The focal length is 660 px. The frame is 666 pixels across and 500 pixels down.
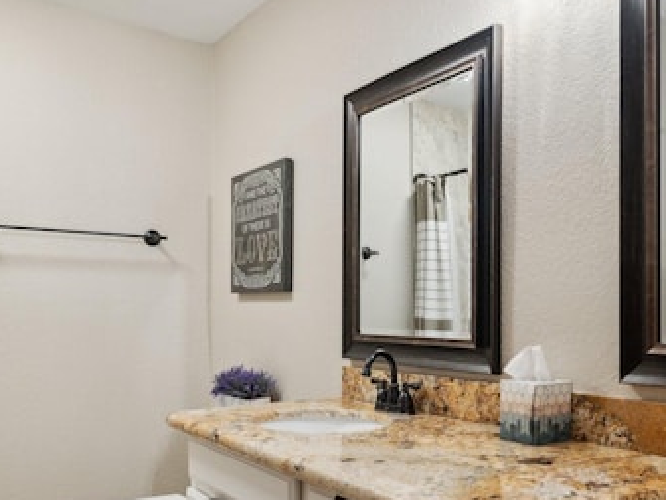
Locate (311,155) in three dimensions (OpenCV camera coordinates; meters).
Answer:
(-0.07, -0.35, 2.56)

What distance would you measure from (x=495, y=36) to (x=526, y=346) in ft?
2.61

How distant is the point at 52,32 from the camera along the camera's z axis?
3.09 meters

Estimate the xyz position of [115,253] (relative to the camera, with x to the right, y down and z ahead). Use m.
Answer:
(-0.94, 0.03, 3.14)

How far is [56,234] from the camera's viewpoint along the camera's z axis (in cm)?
302

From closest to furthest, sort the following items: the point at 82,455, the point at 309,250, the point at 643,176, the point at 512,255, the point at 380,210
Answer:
1. the point at 643,176
2. the point at 512,255
3. the point at 380,210
4. the point at 309,250
5. the point at 82,455

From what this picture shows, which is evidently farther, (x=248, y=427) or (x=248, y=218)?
(x=248, y=218)

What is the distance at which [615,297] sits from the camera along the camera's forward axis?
1346 mm

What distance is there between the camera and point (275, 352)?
2.72 meters

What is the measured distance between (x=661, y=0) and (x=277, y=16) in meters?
1.83

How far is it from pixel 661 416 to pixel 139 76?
2.77 metres

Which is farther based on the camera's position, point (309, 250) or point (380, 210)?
point (309, 250)

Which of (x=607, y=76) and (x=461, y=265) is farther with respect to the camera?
(x=461, y=265)

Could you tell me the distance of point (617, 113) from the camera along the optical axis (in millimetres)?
1370

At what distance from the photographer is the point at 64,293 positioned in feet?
9.93

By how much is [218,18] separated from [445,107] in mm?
1625

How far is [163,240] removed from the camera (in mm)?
3219

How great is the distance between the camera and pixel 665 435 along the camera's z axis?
1.19 meters

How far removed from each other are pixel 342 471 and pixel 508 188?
2.76 feet

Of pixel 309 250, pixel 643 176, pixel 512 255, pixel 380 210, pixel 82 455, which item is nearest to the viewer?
pixel 643 176

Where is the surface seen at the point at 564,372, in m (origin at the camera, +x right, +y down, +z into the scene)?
(0.53, 0.28, 1.45)

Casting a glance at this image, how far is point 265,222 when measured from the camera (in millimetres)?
2802

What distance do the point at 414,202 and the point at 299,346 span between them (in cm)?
88
